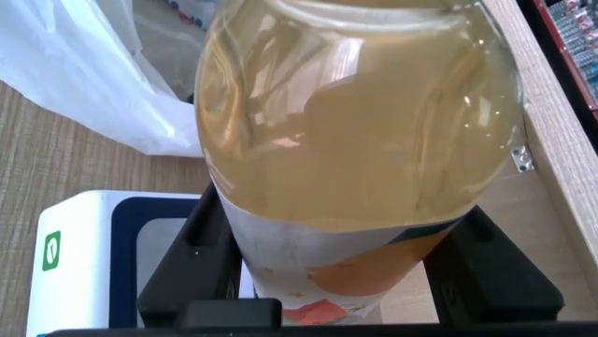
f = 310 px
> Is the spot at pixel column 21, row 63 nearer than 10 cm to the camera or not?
nope
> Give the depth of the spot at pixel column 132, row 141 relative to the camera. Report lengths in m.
0.212 m
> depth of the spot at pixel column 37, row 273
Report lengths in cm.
18.2 cm
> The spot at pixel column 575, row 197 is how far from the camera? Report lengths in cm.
18.9 cm
